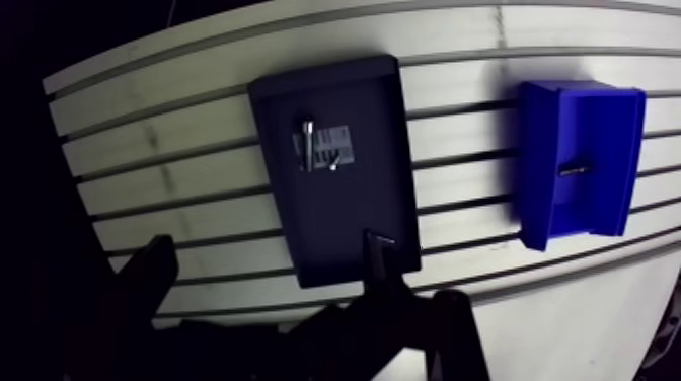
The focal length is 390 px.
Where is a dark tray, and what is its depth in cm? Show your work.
Pixel: (351, 200)
Edges: (270, 184), (409, 161)
Apparent size = sqrt((409 - 270)^2 + (184 - 161)^2) = 141 px
Real size ≈ 12.7 cm
Depth = focal length * real size / apparent size = 390 * 12.7 / 141 = 35.1 cm
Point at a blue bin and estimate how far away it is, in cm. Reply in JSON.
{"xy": [580, 113], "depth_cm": 33.7}
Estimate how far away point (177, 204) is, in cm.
38.9
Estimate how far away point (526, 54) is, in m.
0.321
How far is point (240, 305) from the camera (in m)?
0.440
